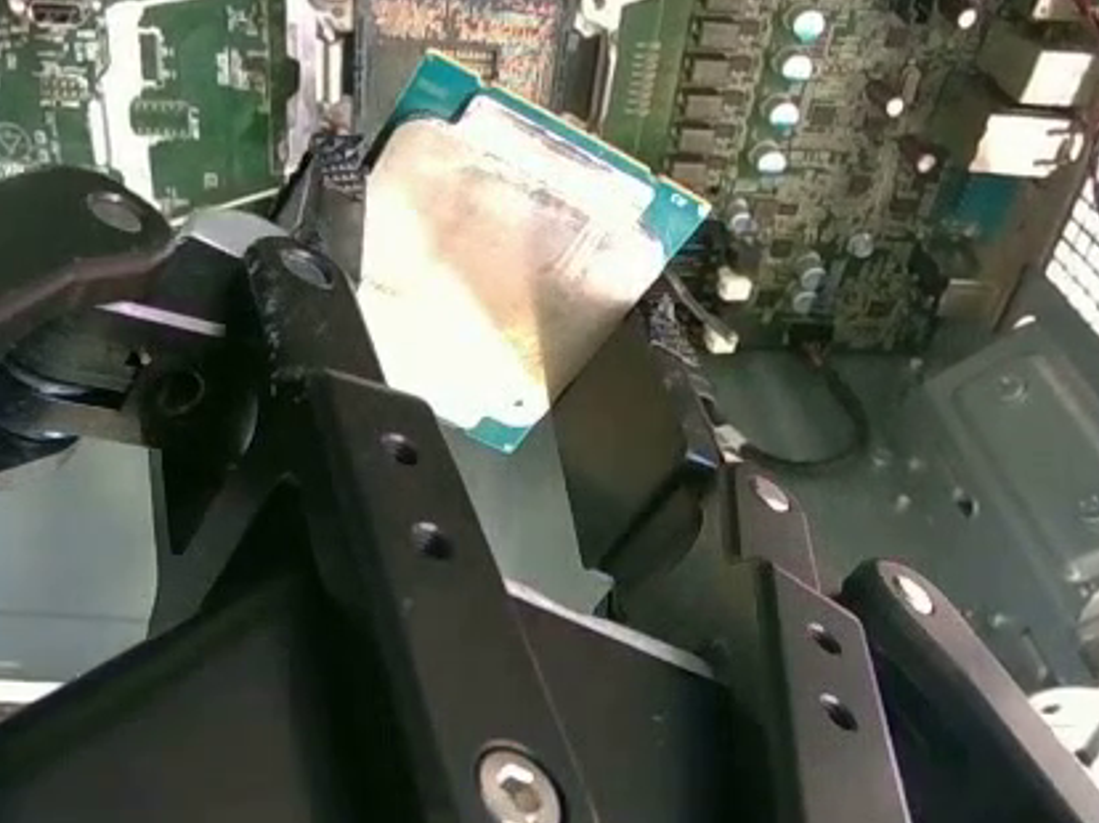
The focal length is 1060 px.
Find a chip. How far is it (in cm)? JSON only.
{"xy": [511, 280], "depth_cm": 14.6}
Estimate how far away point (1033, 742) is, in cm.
9.4
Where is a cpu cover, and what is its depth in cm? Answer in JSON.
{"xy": [189, 104], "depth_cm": 30.4}
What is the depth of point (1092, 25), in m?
0.25
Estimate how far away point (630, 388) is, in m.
0.14
